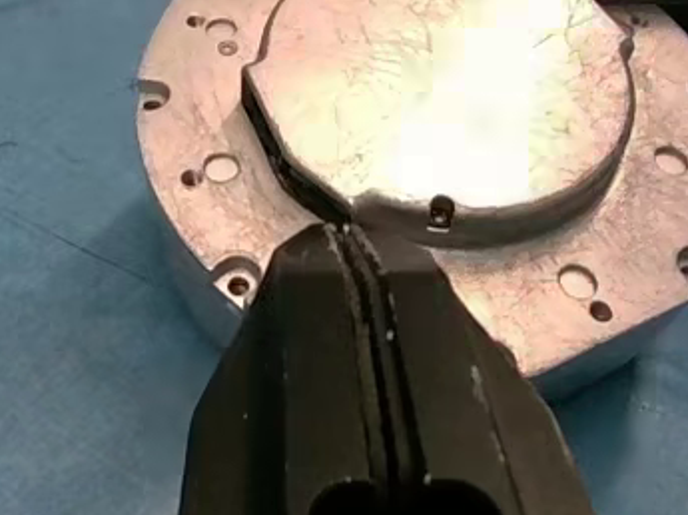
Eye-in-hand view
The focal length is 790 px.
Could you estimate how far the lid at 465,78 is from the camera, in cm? 12.4cm.
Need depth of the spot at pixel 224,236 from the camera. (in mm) 111mm.
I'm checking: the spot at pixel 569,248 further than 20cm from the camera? No.
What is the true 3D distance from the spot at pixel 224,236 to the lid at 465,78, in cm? 4.6cm.
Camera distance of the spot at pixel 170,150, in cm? 11.9cm.
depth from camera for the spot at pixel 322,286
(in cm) 7.8cm.
